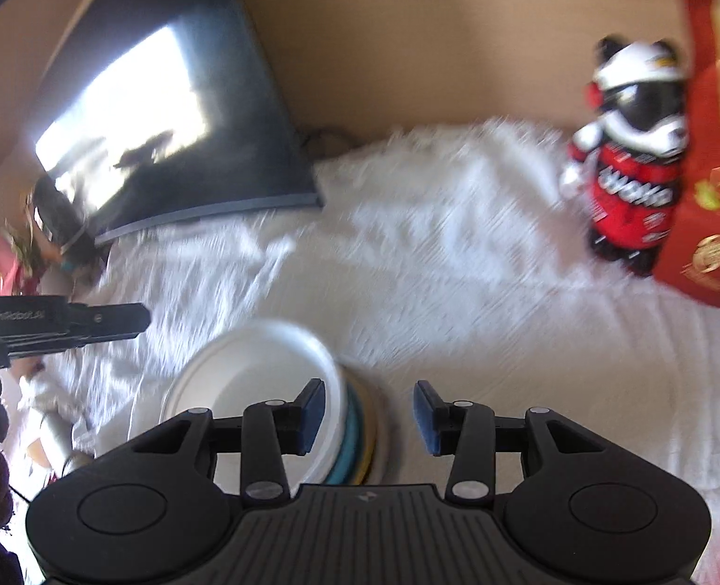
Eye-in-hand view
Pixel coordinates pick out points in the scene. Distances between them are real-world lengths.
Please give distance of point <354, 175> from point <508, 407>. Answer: Roughly 30.5 cm in a straight line.
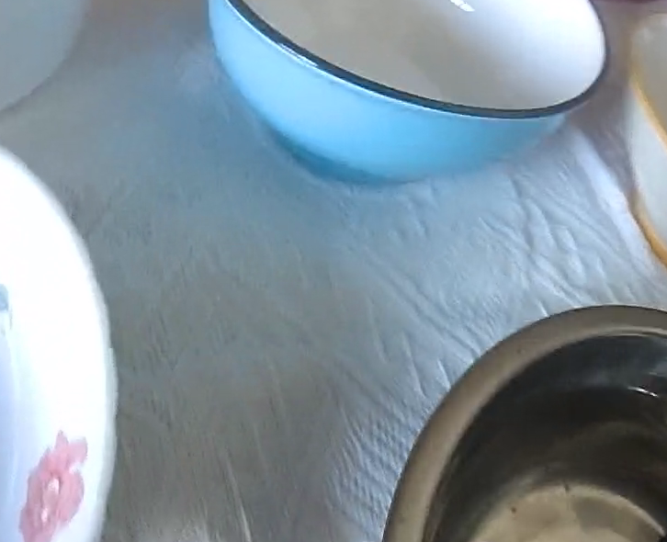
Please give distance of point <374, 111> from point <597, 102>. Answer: Roughly 18.7 cm in a straight line.
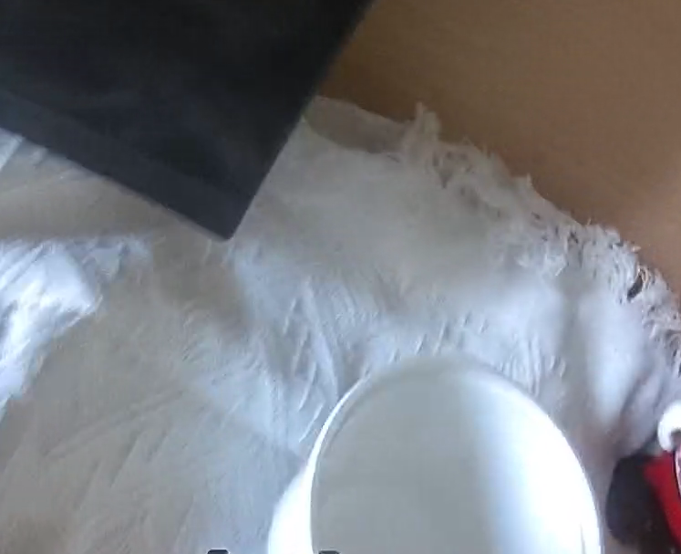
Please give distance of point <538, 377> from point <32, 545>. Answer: Roughly 26.7 cm in a straight line.
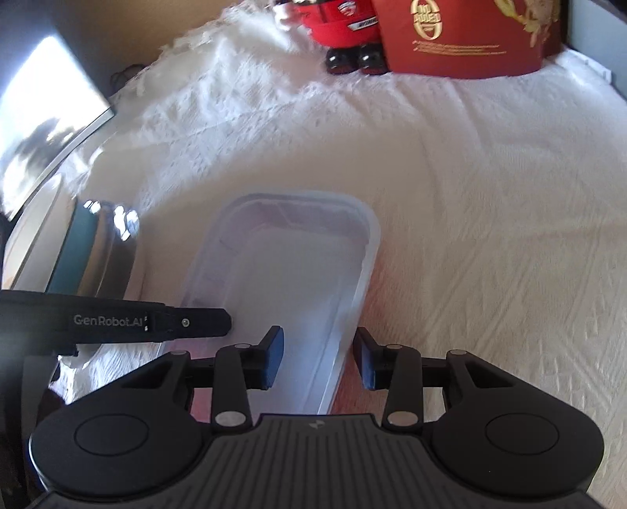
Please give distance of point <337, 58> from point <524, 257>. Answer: Roughly 29.4 cm in a straight line.
